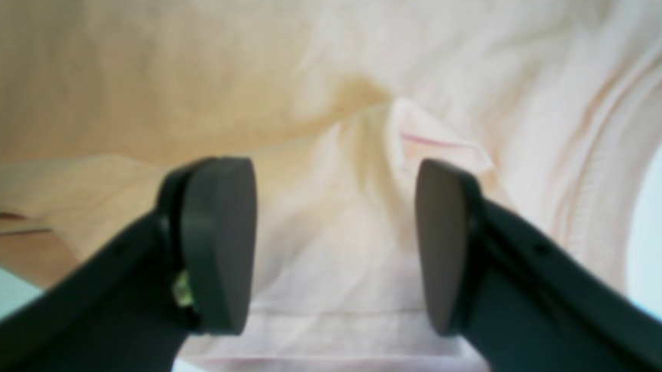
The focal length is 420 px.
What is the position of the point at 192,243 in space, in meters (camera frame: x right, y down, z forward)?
(-0.028, 0.012, 0.083)

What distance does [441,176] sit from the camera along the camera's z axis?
0.329 ft

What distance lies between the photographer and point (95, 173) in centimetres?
20.7

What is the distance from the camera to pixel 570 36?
212mm

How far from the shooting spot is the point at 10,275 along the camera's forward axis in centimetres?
19.9

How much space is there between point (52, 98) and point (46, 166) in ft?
0.12

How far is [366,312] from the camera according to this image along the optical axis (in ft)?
0.60

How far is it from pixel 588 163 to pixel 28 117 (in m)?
0.28

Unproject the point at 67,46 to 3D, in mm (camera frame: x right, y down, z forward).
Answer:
(-140, -74, 227)

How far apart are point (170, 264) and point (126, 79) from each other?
0.17 metres

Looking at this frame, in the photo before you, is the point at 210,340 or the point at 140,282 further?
the point at 210,340

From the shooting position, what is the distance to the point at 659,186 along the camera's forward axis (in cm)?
19.3

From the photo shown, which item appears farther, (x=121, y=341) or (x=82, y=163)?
(x=82, y=163)

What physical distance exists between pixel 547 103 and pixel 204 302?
18.7cm

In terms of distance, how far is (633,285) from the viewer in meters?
0.18

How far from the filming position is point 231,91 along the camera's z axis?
21.6 cm

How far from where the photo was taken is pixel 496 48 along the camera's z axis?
0.21 meters

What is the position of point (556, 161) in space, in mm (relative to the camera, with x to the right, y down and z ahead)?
(106, -11, 197)

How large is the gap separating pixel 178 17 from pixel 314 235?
13.8cm

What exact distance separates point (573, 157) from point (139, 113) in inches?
8.43
